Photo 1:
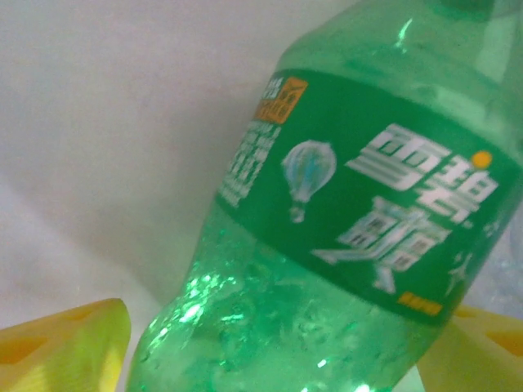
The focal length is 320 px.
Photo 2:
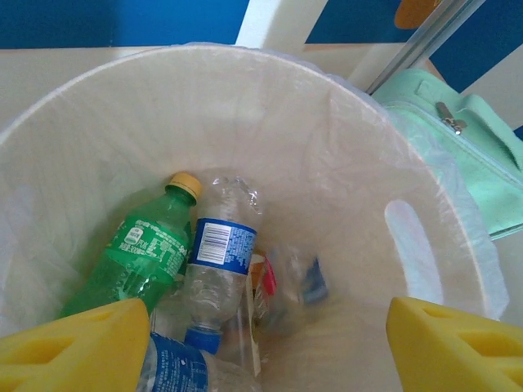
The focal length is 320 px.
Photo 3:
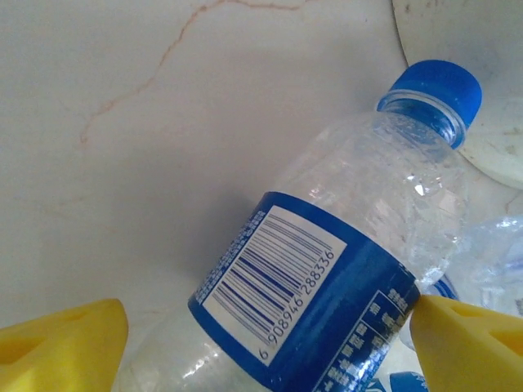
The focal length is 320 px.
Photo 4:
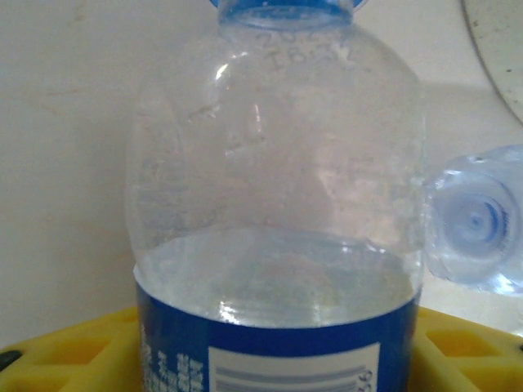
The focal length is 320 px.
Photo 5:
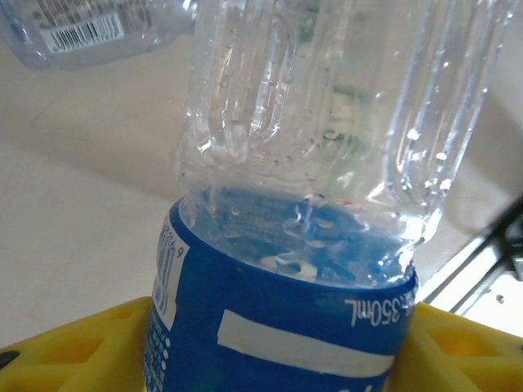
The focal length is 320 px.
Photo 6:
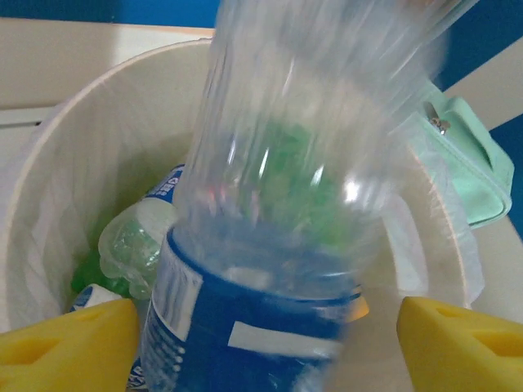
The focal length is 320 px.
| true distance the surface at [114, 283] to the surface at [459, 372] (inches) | 8.0 |
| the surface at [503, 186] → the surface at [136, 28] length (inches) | 20.3 |
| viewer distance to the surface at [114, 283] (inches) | 8.4 |
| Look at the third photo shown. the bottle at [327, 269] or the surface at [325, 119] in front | bottle at [327, 269] |
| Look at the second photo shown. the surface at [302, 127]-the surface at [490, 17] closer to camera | surface at [302, 127] |
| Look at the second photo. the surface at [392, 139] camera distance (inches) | 8.7 |
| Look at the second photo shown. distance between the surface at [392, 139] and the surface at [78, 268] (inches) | 9.7 |
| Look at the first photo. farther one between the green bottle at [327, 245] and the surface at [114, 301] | surface at [114, 301] |
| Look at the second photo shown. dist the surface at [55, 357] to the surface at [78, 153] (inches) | 5.6 |
